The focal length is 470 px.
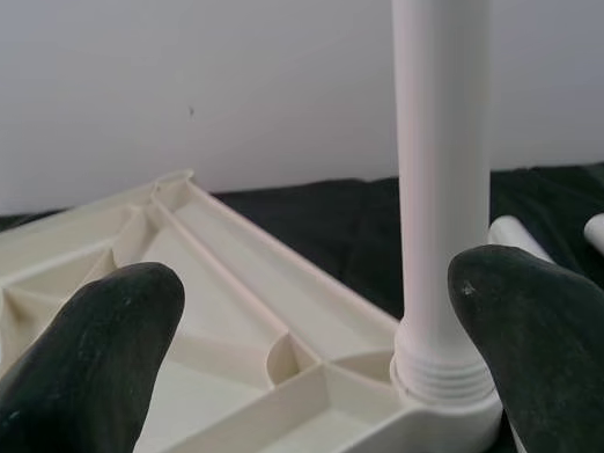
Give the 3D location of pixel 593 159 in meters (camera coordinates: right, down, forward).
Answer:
(0.289, -0.067, 0.475)

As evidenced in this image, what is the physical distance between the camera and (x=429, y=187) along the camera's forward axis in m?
0.190

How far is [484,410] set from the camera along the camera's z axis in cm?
20.6

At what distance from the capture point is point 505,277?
0.084 metres

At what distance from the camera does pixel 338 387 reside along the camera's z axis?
24.3 centimetres

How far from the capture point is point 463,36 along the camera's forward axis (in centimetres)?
16.8

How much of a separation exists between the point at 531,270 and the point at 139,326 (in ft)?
0.221

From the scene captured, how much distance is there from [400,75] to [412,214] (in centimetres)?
5.7

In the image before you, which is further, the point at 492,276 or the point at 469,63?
the point at 469,63

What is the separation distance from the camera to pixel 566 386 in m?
0.067

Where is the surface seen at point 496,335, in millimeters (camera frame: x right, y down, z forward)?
(35, 20, 86)

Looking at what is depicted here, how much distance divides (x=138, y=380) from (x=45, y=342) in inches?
0.69

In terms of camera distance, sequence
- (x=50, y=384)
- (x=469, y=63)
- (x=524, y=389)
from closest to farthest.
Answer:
(x=50, y=384) < (x=524, y=389) < (x=469, y=63)

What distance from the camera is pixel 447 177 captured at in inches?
7.33

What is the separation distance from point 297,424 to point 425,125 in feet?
0.517

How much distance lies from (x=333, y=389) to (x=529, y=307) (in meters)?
0.186

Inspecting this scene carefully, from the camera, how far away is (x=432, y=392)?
204 millimetres

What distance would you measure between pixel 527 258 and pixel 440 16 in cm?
11.1

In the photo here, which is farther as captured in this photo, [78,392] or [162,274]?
[162,274]

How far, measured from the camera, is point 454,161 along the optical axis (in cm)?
18.4

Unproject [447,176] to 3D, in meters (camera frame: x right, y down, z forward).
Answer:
(0.057, -0.020, 0.186)

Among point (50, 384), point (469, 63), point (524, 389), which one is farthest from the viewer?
point (469, 63)
